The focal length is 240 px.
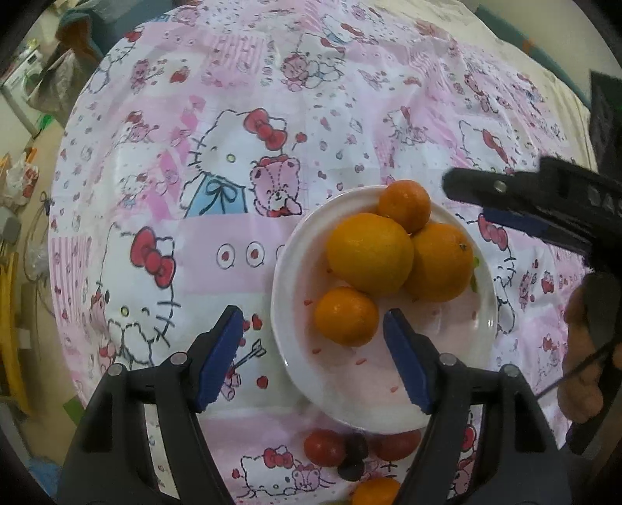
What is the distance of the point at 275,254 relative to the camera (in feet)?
0.574

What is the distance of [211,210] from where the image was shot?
175 millimetres

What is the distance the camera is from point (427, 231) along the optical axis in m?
0.168

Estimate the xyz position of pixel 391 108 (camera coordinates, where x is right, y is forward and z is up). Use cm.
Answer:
(9.4, 24.0, 16.8)

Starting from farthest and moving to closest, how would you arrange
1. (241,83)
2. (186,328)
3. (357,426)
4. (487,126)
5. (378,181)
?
(487,126), (241,83), (378,181), (186,328), (357,426)

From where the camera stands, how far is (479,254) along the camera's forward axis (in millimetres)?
187

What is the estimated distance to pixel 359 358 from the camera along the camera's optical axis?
0.168 m

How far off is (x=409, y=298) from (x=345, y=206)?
0.307 ft

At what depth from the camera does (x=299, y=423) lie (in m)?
0.145

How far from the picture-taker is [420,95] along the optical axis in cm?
25.9

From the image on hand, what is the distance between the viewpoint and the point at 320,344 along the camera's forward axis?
16.2cm

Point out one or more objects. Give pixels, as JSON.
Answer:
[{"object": "dark fruit", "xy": [352, 455]}]

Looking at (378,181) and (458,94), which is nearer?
(378,181)

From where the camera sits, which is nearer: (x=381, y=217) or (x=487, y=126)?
(x=381, y=217)

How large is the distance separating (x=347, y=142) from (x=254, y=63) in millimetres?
195

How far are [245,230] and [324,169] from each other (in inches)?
3.48

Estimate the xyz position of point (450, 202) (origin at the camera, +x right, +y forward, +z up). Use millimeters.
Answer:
(144, 217, 49)
